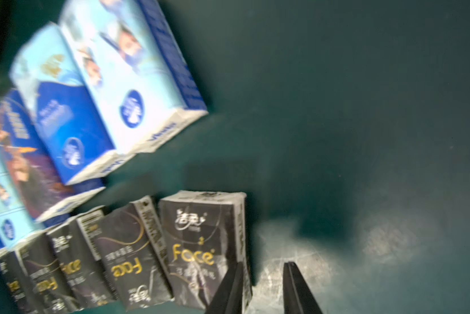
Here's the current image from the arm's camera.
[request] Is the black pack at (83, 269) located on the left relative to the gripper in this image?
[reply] yes
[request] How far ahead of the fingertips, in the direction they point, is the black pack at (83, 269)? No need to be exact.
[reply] 3 centimetres
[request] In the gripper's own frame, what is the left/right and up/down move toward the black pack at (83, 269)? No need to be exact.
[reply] left 12 centimetres and down 3 centimetres
